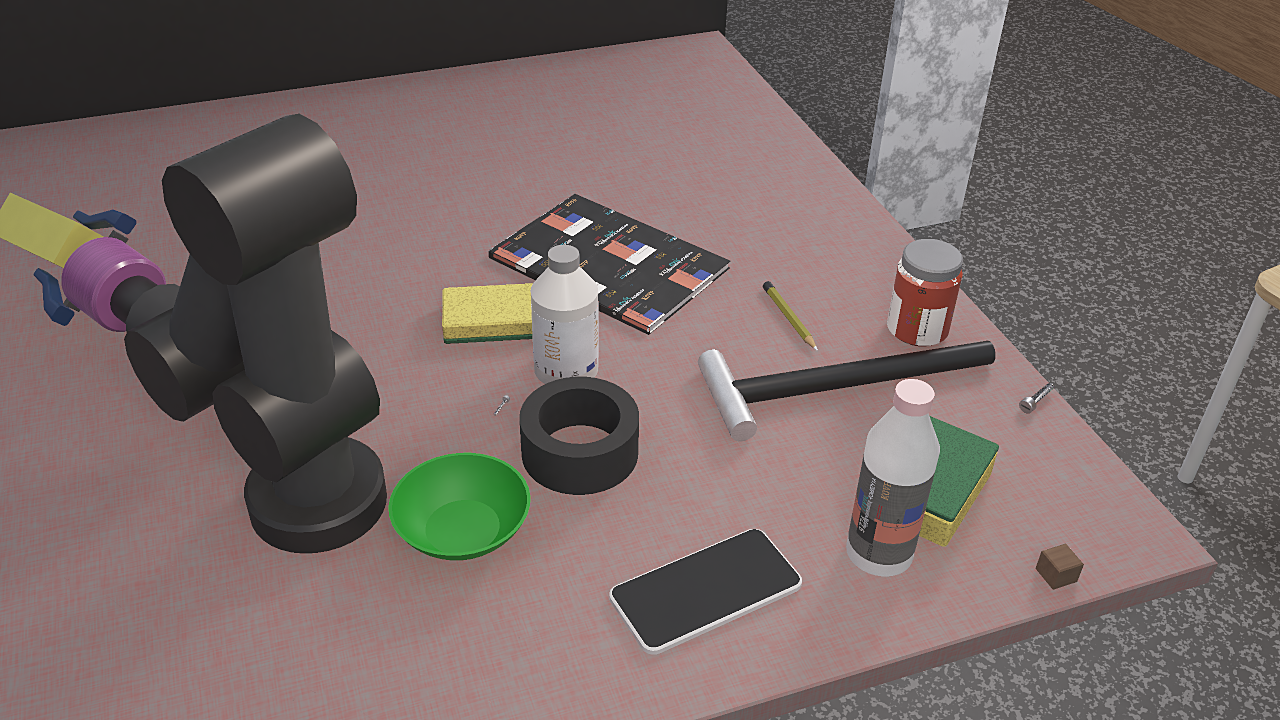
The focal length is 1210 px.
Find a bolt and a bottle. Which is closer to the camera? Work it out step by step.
Bolt: at (1031, 402), depth ≈ 119.8 cm
Bottle: at (894, 483), depth ≈ 97.1 cm
Compare the depths: 97.1 < 119.8
Answer: bottle
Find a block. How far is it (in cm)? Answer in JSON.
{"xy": [41, 230], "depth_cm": 120.7}
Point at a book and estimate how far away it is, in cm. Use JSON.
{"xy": [617, 260], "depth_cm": 137.8}
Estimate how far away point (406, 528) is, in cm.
104.7
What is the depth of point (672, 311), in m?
1.32
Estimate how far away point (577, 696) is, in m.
0.94
